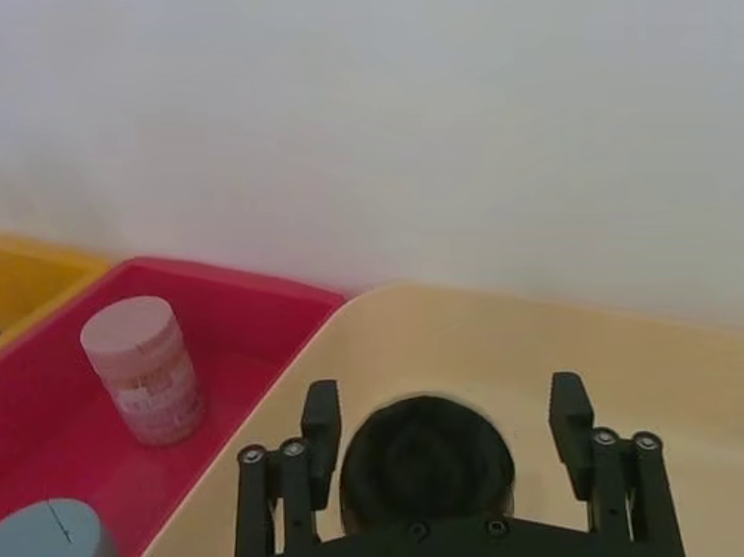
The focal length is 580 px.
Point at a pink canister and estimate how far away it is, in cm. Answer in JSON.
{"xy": [131, 339], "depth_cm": 31.4}
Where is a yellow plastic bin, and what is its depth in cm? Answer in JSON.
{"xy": [12, 279], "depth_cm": 44.1}
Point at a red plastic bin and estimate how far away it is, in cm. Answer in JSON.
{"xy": [36, 431], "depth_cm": 35.0}
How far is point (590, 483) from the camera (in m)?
0.148
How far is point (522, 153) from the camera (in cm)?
29.8
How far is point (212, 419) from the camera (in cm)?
36.8
